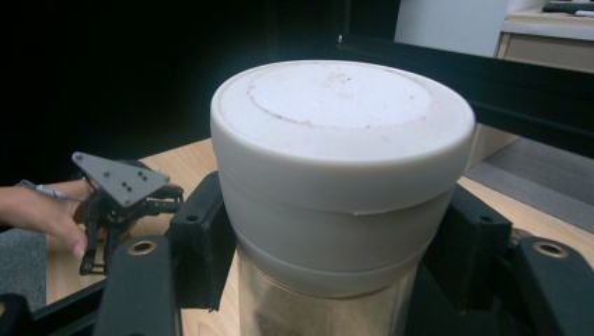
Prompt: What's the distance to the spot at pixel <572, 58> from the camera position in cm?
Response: roughly 110.4 centimetres

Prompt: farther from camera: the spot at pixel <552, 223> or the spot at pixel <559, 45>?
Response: the spot at pixel <559, 45>

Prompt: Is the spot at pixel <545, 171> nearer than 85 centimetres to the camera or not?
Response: no

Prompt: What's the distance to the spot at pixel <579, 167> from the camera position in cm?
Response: roughly 146.2 centimetres

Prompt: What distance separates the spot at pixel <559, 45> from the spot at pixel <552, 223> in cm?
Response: roughly 119.1 centimetres

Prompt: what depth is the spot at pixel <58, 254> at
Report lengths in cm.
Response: roughly 29.4 centimetres

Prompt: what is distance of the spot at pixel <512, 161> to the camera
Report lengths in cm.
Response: roughly 152.7 centimetres

